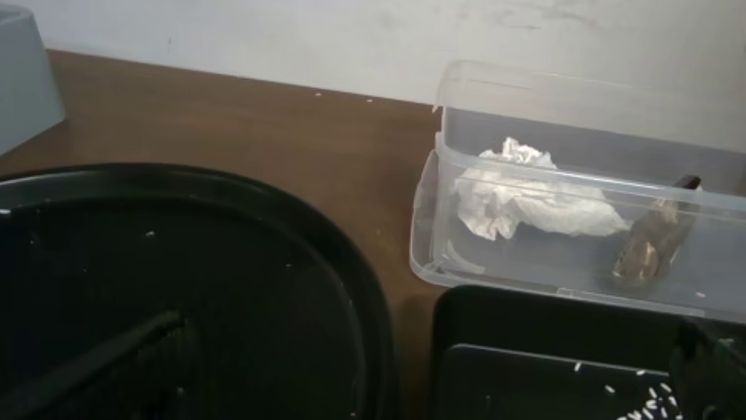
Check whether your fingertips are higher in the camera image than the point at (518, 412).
Yes.

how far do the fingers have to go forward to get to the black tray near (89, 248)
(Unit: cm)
Still 20.8 centimeters.

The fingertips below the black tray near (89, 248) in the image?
Yes.

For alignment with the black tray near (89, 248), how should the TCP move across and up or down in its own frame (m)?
Shift 0.233 meters left and 0.126 meters down.

